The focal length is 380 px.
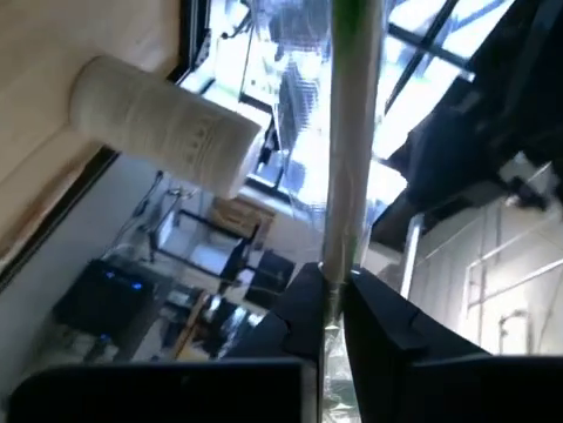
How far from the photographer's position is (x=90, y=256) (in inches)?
115.00

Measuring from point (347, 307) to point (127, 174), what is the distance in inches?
121.04

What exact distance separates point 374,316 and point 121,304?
125.07 inches

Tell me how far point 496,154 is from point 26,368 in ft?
10.914

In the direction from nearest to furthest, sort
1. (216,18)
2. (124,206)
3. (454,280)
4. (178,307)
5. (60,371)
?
1. (60,371)
2. (216,18)
3. (124,206)
4. (178,307)
5. (454,280)

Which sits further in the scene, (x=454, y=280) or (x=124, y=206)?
(x=454, y=280)

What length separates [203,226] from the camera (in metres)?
4.400

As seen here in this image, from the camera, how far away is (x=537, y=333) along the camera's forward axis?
2.533 metres

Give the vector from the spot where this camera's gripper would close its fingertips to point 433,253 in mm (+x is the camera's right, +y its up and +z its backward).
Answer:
(1905, -508, -4579)

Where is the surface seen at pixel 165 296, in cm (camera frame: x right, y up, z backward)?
(-98.6, -72.9, -329.4)

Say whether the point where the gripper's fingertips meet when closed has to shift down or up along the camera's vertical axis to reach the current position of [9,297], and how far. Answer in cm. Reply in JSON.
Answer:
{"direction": "down", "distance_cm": 45.7}

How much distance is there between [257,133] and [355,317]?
0.405 m

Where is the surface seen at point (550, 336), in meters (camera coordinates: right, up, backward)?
(1.793, -0.834, -2.408)

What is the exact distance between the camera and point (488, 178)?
0.634 feet

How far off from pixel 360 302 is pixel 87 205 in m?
2.780

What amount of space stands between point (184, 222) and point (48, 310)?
6.172 feet

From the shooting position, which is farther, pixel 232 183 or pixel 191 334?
pixel 191 334

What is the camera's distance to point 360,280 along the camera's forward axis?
0.297 feet

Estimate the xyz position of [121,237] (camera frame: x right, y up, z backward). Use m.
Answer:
(-1.371, -0.227, -3.317)

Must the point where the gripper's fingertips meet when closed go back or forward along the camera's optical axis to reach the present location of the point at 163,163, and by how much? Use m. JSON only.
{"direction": "forward", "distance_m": 0.361}

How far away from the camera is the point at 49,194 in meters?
0.493

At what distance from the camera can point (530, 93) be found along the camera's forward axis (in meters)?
0.125

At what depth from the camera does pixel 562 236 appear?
2622 mm

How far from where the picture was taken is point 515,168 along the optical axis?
0.199 metres

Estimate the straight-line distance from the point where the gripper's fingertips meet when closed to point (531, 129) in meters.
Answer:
0.085

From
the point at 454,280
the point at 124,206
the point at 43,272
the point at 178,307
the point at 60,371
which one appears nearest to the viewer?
the point at 60,371

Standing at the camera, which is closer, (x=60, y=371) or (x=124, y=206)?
(x=60, y=371)
